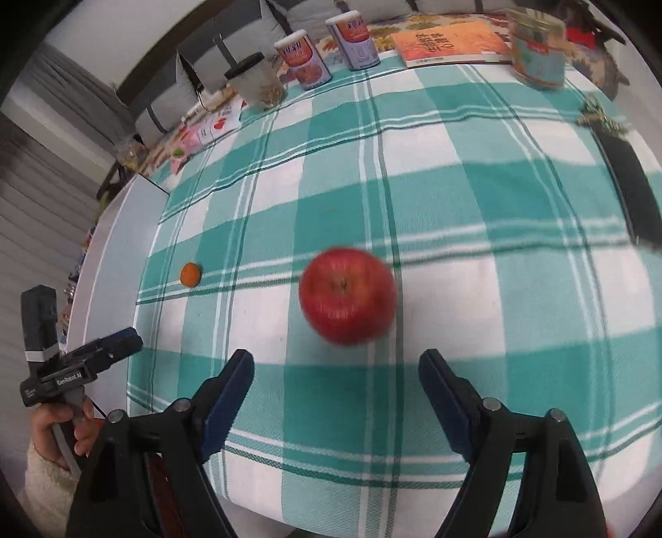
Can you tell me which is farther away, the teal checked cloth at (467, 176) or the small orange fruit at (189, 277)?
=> small orange fruit
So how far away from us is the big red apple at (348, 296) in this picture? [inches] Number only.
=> 6
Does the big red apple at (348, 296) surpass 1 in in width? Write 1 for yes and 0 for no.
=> 1
